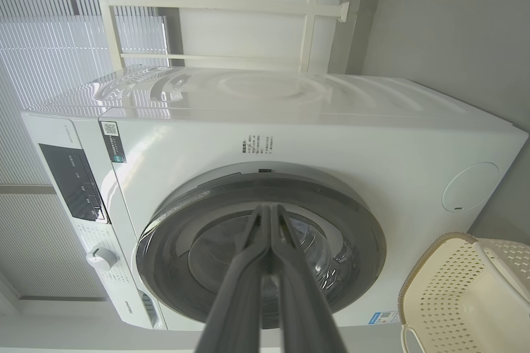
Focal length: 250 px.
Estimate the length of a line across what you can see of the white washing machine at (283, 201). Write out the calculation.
Real size ≈ 75.9 cm
Edge pixels: (59, 195), (482, 207)
Apparent size = √((482 - 59)² + (207 - 195)²) = 423 px
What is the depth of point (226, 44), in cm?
99.0
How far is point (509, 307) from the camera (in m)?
0.41
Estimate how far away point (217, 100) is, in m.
0.41
